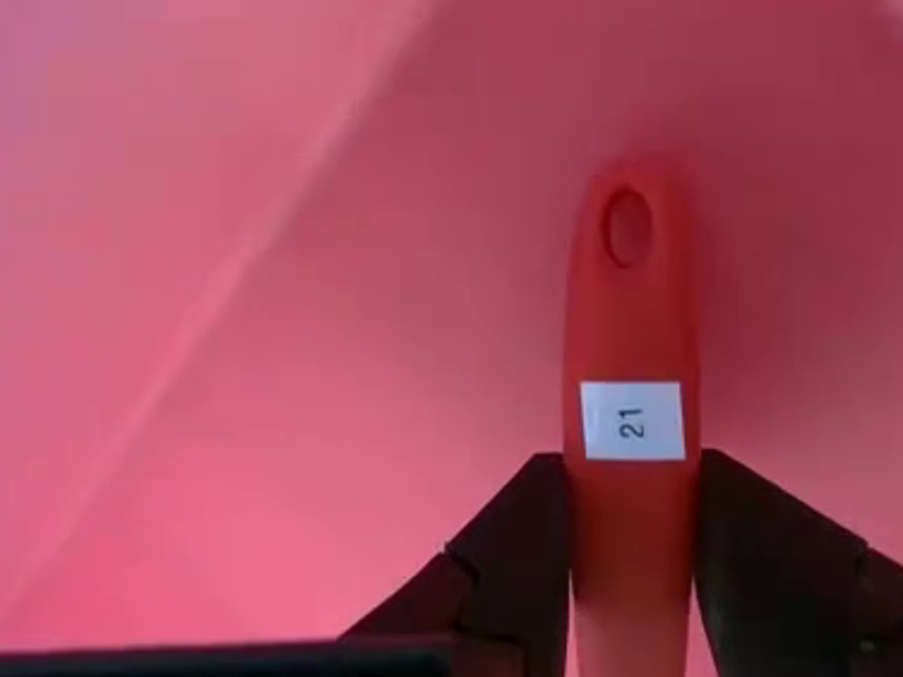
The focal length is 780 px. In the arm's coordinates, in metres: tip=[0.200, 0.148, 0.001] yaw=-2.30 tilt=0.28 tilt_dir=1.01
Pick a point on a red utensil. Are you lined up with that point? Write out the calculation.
Red utensil: at (630, 361)
Spot straight below the gripper: (625, 479)
Gap right in the picture ≈ 0.001 m
Gap up in the picture ≈ 0.020 m
Picture right, in the arm's axes = (cos(yaw), sin(yaw)) = (cos(-2.30), sin(-2.30)) = (-0.666, -0.746)
Picture up, in the arm's axes = (-sin(yaw), cos(yaw)) = (0.746, -0.666)
Move = gap right · picture right + gap up · picture up = 0.001 · (-0.666, -0.746) + 0.020 · (0.746, -0.666) = (0.014, -0.014) m
Goal = tip + move = (0.200, 0.148) + (0.014, -0.014) = (0.214, 0.134) m
Length of the move = √(0.014² + (-0.014)²) = 0.01980 m
Lined up (within 0.02 m)? 0.01980 < 0.02, so yes
